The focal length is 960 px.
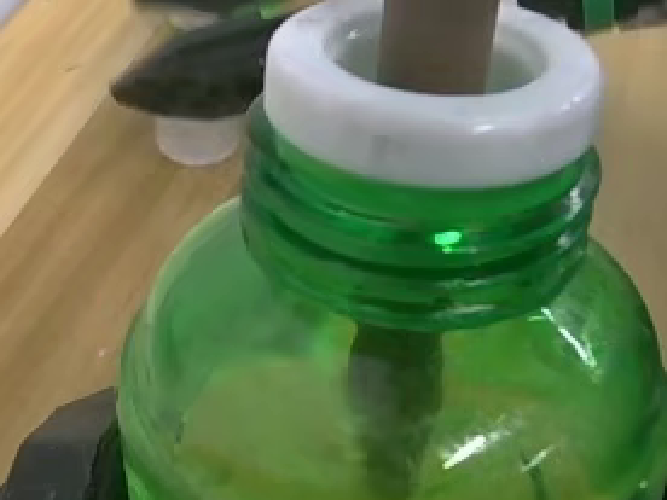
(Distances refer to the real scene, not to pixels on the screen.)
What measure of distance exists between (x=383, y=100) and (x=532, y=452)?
0.085 ft

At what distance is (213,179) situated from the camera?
0.311 metres

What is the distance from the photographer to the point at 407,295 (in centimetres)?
6.2

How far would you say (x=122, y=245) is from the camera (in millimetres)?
290

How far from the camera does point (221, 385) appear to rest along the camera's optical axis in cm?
6.7

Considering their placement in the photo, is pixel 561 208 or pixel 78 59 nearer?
pixel 561 208

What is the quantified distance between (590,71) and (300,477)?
0.106ft

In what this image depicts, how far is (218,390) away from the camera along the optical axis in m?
0.067

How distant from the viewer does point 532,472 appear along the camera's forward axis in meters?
0.064

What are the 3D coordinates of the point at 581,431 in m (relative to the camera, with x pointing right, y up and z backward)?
(0.017, -0.013, -0.066)

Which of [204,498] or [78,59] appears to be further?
[78,59]

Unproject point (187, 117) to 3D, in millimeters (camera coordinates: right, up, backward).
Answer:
(-47, 42, -305)

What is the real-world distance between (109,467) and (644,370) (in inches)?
1.67

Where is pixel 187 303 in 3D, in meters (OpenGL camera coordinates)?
(-0.011, -0.004, -0.070)

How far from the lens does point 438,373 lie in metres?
0.063

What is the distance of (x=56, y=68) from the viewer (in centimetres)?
34.4

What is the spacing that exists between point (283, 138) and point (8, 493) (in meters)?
0.034

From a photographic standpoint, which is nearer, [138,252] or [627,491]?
[627,491]

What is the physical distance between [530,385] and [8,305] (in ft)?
0.765

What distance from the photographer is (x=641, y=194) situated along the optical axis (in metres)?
0.321
